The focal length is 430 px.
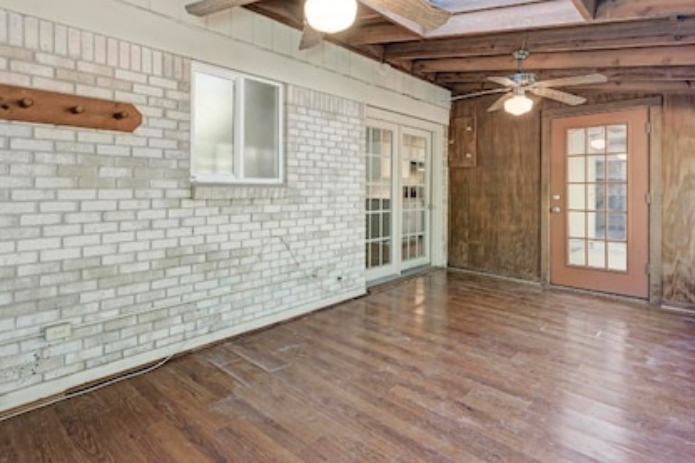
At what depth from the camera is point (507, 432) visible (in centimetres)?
250

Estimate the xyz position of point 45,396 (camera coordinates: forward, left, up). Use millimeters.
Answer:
(2632, 1832, -984)

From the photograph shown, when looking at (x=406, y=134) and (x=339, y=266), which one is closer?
(x=339, y=266)

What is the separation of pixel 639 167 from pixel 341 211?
3.48 meters

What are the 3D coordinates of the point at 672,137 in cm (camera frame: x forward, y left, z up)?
(491, -360, 108)

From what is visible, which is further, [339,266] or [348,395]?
[339,266]

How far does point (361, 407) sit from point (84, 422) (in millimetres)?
1561

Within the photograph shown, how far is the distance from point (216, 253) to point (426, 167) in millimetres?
3801

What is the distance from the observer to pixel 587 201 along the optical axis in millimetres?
5524

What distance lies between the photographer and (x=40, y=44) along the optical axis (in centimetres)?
236

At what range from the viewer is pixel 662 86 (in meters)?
4.75

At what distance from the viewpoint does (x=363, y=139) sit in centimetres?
494

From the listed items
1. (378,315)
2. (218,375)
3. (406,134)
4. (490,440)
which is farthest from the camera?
(406,134)

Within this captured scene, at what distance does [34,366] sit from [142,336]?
2.21ft

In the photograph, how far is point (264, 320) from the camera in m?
4.00

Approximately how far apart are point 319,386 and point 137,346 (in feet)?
4.37

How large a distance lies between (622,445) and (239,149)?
3.18m

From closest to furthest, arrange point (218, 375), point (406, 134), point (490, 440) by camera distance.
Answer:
point (490, 440)
point (218, 375)
point (406, 134)

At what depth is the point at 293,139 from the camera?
4.07 meters

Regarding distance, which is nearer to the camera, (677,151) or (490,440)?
(490,440)

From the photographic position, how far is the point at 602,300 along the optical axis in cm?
524

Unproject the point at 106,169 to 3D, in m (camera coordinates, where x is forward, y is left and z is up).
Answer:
(2.74, 1.61, 0.42)

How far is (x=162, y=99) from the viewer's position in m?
2.98
